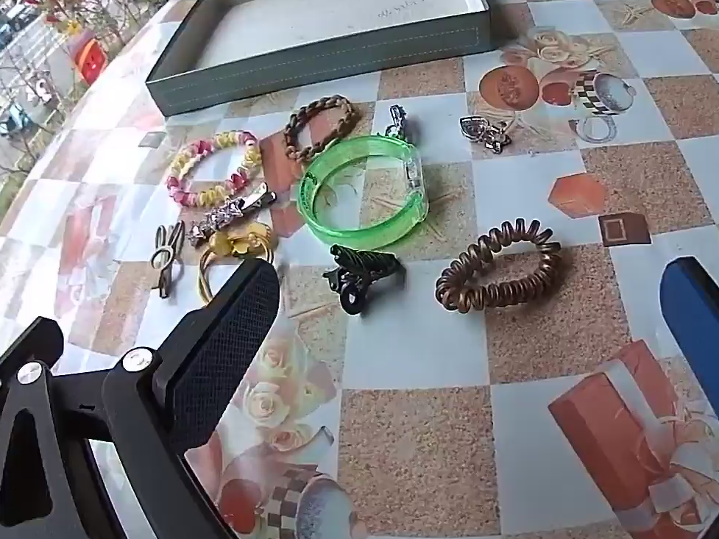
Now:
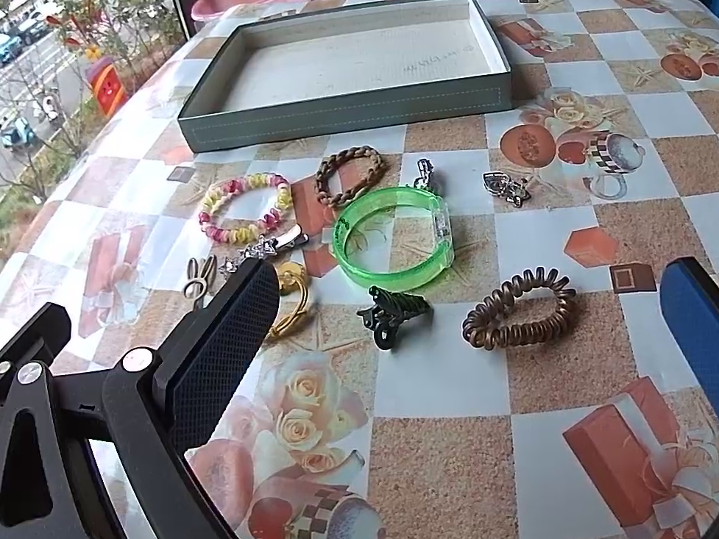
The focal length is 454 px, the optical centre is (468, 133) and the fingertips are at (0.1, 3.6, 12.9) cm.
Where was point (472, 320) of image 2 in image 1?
[446, 280]
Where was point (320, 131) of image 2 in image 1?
[290, 83]
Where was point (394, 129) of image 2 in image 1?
[367, 77]
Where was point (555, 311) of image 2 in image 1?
[538, 268]
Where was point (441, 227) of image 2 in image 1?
[413, 178]
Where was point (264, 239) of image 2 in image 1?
[231, 200]
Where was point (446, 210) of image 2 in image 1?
[419, 159]
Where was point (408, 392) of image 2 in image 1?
[379, 360]
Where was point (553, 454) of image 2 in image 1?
[536, 428]
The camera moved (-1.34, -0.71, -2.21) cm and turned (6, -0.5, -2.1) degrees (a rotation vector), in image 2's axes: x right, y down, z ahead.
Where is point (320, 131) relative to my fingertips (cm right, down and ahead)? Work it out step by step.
Same point in image 1: (290, 83)
Lens distortion: too large to triangulate
Depth ≈ 36.0 cm
Right of the camera ≈ -12.2 cm
Down from the camera ≈ -0.2 cm
Offset = (right, down, depth) - fingertips = (-12.2, -0.2, 36.0) - (0.1, 3.6, 12.9) = (-12.3, -3.8, 23.1) cm
If I closed now, would that point be between the fingertips? no
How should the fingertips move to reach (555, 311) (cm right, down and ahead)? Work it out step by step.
Same point in image 1: (538, 268)
Lens distortion: too large to triangulate
Depth ≈ 21.2 cm
Right of the camera ≈ 4.4 cm
Down from the camera ≈ 9.0 cm
Offset = (right, down, depth) - fingertips = (4.4, 9.0, 21.2) - (0.1, 3.6, 12.9) = (4.3, 5.4, 8.3) cm
If I closed now, would that point be between the fingertips? no
